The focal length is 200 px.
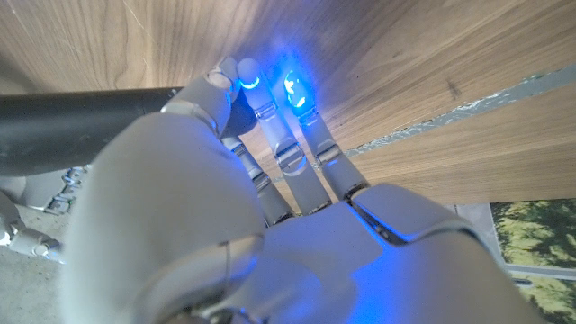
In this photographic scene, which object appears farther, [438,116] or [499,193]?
[499,193]

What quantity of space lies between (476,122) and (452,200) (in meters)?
0.237

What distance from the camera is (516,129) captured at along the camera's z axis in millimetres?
191

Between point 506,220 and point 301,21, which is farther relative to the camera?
point 506,220

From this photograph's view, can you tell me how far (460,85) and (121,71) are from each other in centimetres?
33.8

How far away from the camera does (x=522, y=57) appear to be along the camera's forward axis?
136 millimetres

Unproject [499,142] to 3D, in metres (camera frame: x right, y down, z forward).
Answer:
(0.228, -0.023, 0.212)

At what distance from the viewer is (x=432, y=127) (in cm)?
21.1

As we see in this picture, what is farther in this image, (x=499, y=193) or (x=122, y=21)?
(x=499, y=193)

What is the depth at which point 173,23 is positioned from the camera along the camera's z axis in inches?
6.47

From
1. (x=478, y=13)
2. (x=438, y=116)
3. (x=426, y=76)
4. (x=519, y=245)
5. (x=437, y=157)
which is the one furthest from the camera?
(x=519, y=245)

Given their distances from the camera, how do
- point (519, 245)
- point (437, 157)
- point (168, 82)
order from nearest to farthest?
1. point (168, 82)
2. point (437, 157)
3. point (519, 245)

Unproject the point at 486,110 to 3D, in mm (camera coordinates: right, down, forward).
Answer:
(180, -46, 179)

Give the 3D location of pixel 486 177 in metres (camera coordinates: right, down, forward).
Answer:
(0.282, 0.014, 0.280)

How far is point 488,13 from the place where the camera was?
0.119 metres

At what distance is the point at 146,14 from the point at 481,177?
1.395 feet

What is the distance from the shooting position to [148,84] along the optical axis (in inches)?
9.51

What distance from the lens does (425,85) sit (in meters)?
0.169

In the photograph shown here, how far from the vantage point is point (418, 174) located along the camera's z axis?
309mm

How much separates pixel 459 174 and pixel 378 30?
0.254 m

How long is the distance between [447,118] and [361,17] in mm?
134

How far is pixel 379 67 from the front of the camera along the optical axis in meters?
0.163

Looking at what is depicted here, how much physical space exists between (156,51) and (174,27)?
0.138 feet
